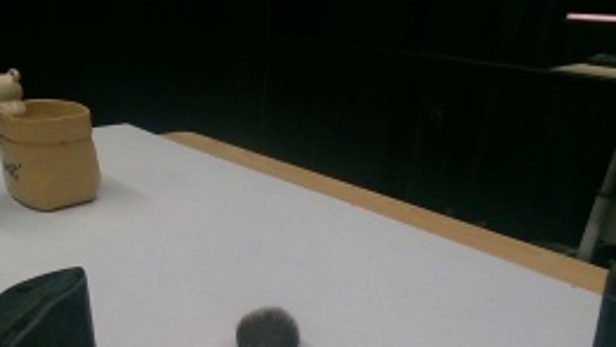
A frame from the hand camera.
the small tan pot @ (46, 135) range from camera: 40.2 centimeters
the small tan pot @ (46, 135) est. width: 7.2 centimeters
